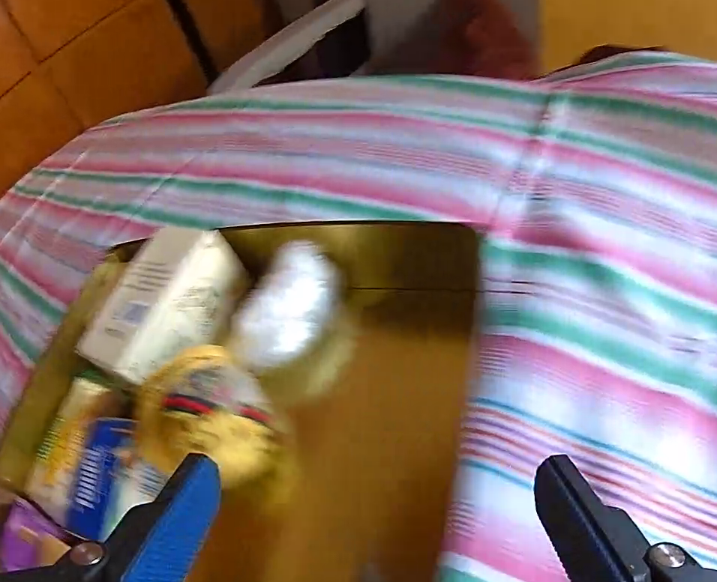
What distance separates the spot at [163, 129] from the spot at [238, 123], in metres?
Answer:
Around 0.153 metres.
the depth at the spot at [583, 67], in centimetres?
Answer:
Around 39.2 centimetres.
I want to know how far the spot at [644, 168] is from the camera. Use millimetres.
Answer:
Around 288 millimetres.
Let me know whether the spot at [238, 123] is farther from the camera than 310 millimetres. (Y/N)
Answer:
Y.
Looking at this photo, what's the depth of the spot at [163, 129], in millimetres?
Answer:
Around 568 millimetres.
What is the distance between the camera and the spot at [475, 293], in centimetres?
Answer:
Around 25.3 centimetres.
